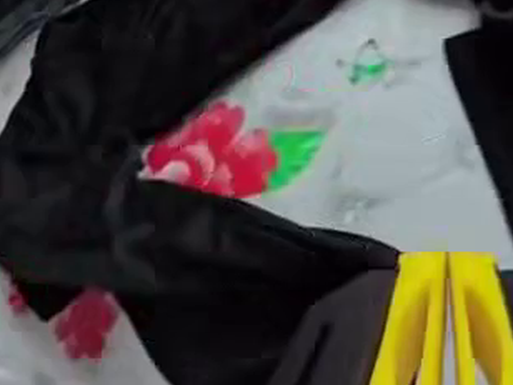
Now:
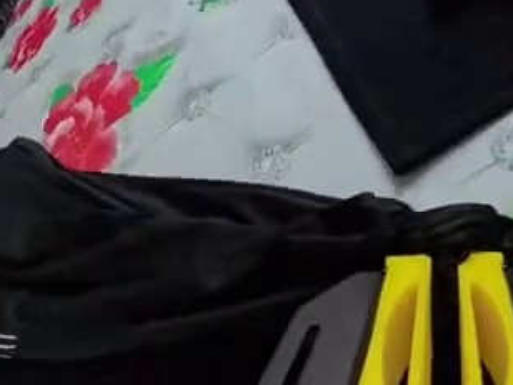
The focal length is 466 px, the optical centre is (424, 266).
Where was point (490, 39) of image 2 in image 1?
out of view
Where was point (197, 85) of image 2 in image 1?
[354, 192]
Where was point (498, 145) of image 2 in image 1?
out of view
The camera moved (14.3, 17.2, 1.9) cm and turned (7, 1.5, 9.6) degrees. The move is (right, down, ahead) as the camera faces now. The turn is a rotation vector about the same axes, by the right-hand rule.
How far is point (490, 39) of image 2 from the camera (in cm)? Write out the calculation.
Match in image 1: out of view, so can't triangulate
Estimated depth ≈ 34.2 cm
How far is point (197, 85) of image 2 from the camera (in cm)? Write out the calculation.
Match in image 1: (354, 192)
Lens distortion: too large to triangulate
Estimated depth ≈ 41.2 cm
